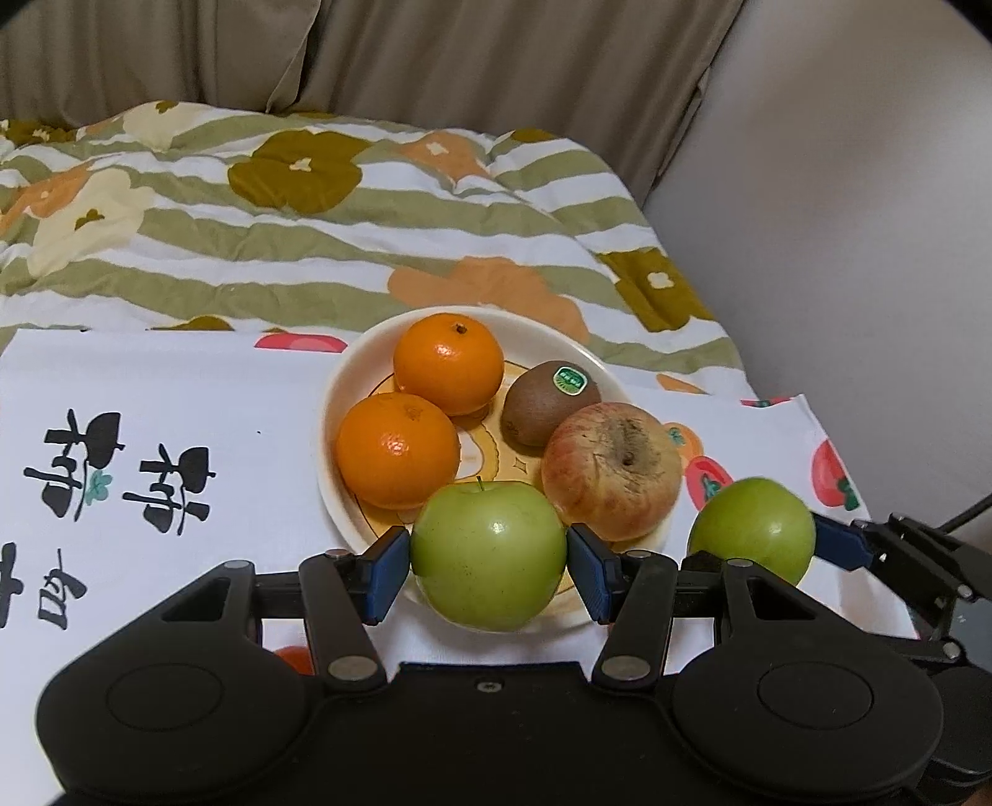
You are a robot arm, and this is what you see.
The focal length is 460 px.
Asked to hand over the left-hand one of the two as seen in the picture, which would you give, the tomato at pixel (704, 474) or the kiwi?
the kiwi
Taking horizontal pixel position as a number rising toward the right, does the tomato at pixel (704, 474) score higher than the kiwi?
yes
